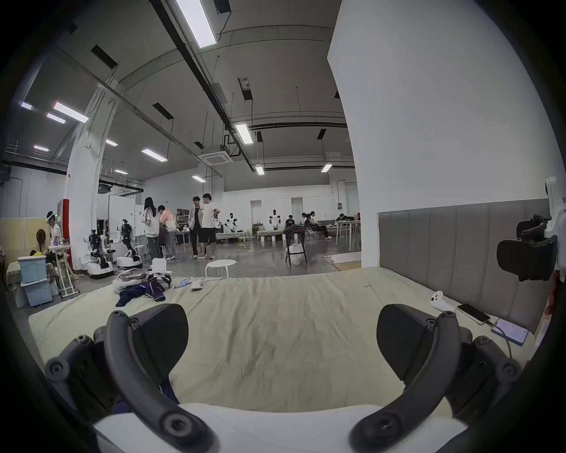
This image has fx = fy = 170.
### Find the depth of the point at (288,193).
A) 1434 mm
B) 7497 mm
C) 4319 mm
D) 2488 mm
B

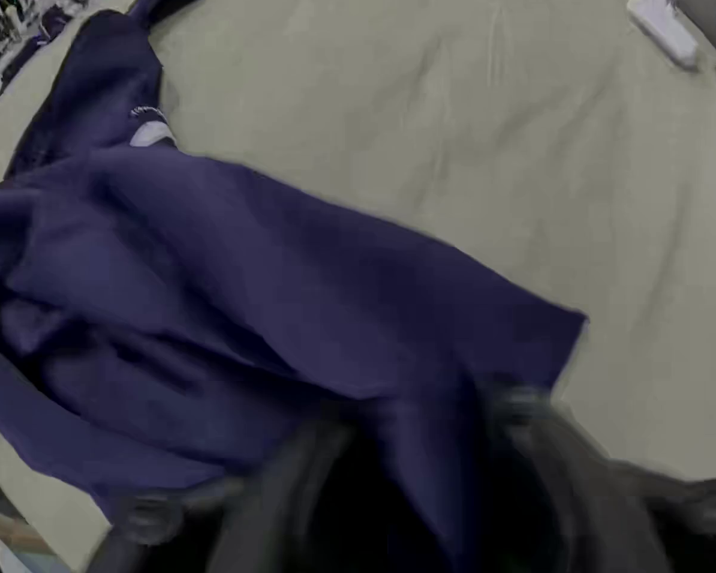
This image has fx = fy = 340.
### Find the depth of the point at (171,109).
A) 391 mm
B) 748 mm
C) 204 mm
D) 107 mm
C

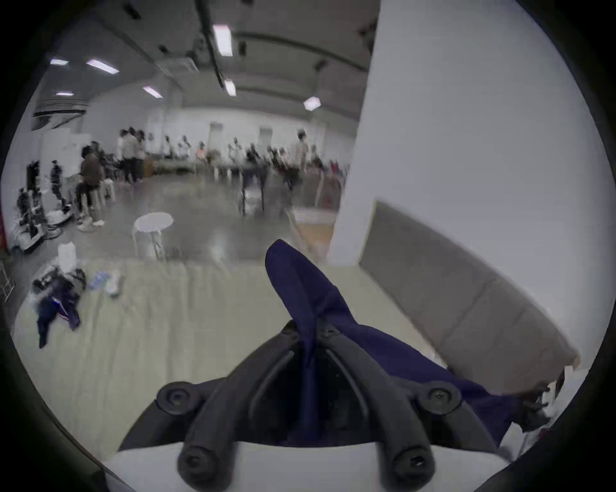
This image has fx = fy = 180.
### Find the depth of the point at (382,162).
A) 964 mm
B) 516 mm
A

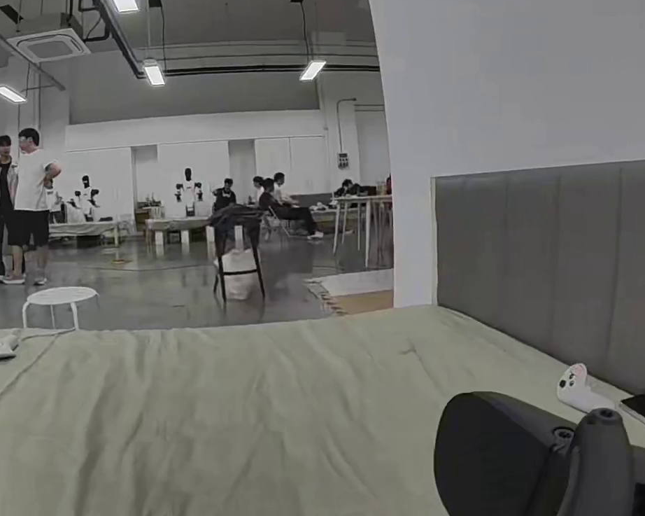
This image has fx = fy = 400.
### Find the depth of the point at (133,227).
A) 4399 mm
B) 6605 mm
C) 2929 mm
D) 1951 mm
B

